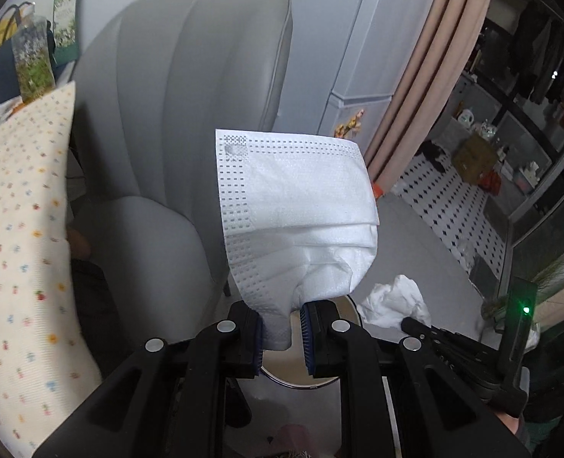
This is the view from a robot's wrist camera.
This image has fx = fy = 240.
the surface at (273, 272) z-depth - 0.086 m.
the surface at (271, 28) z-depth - 0.200 m.
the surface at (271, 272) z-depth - 0.085 m.
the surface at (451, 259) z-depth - 1.153 m.
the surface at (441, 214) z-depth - 1.367 m.
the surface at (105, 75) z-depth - 0.281 m.
